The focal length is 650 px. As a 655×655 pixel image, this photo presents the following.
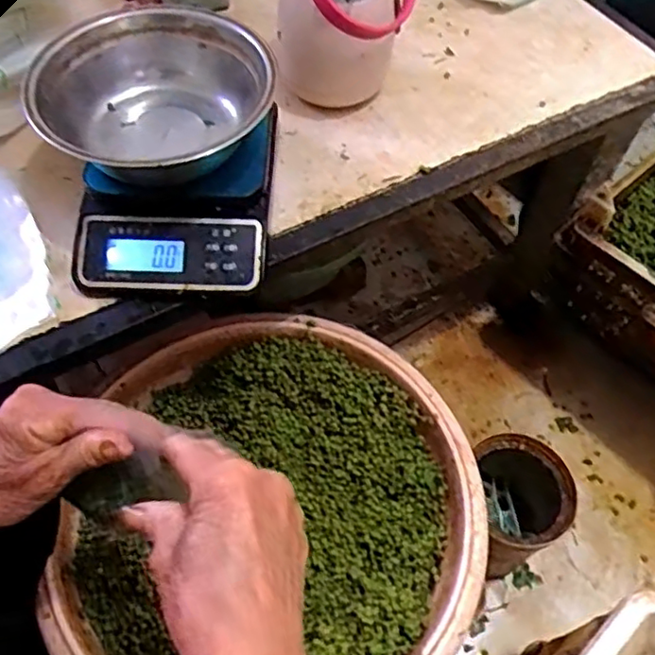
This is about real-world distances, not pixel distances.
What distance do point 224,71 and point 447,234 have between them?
0.655 meters

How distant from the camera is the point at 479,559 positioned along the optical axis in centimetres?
54.2

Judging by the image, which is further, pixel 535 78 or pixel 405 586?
pixel 535 78

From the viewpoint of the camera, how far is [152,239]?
20.17 inches

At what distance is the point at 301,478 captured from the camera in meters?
0.612

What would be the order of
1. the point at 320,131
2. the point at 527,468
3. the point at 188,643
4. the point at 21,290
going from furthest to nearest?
the point at 527,468, the point at 320,131, the point at 21,290, the point at 188,643

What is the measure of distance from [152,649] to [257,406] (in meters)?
0.225

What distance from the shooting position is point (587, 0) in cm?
79.0

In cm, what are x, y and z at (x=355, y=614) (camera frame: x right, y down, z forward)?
(2.3, 23.5, 53.3)

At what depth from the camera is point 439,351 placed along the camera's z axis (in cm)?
101.6

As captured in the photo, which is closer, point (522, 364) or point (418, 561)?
point (418, 561)

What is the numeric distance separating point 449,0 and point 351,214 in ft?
1.143

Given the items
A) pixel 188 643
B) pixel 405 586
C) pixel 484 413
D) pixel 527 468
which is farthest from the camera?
pixel 484 413

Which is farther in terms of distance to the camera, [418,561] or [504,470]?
[504,470]

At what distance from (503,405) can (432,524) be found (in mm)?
415

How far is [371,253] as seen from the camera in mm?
1097

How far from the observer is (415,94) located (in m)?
0.668

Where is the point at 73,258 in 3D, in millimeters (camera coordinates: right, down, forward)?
(-203, -55, 516)

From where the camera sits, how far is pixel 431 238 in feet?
3.687

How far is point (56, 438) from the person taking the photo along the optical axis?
12.93 inches

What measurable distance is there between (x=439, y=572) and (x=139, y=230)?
0.387m

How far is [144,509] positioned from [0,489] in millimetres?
77

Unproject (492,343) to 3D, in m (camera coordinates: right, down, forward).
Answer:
(0.261, 0.025, 1.024)
